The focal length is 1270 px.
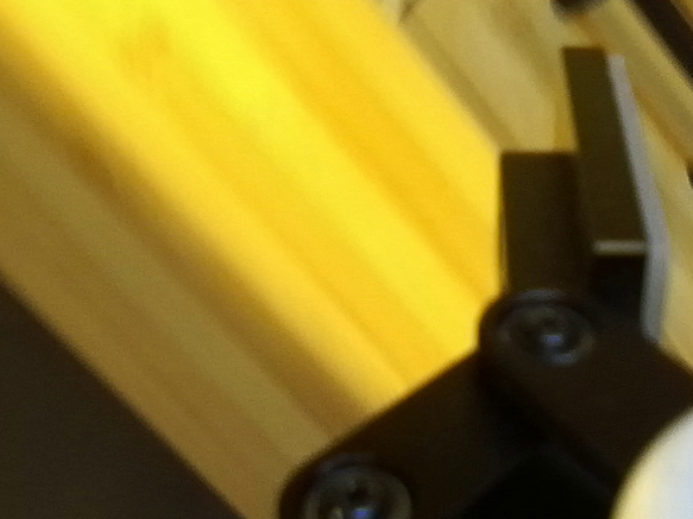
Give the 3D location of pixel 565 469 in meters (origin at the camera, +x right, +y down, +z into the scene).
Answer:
(0.016, 0.016, 0.094)

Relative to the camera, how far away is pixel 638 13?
0.375 m

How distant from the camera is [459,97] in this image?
0.328 meters

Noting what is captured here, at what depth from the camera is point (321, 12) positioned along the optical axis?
0.326 metres

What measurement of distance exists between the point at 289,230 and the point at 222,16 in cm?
7.2

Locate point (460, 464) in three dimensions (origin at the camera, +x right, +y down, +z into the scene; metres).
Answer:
(0.009, 0.016, 0.098)

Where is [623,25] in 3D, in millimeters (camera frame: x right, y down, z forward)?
(87, -74, 383)

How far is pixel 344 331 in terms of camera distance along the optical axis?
398 mm

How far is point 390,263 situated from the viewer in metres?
0.372

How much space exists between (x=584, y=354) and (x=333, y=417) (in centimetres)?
32.9

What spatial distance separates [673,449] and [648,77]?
33.0 cm

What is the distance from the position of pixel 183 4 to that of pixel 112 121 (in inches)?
2.10

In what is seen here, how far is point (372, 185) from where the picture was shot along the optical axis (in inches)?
14.01

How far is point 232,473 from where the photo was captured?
0.463 m

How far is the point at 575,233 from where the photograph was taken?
109mm

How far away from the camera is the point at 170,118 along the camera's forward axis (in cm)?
37.0
